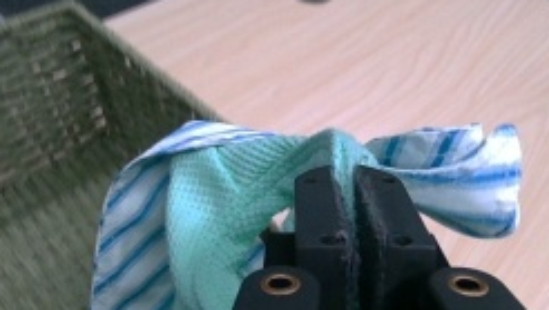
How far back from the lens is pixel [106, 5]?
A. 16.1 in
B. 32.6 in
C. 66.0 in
C. 66.0 in
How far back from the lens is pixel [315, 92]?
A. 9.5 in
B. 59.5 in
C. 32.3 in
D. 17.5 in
D. 17.5 in
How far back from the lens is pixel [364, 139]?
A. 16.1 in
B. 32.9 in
A. 16.1 in
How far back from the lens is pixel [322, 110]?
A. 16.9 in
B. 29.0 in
A. 16.9 in
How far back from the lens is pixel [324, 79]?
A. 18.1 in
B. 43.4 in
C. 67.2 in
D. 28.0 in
A. 18.1 in
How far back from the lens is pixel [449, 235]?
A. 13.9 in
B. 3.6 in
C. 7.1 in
A. 13.9 in
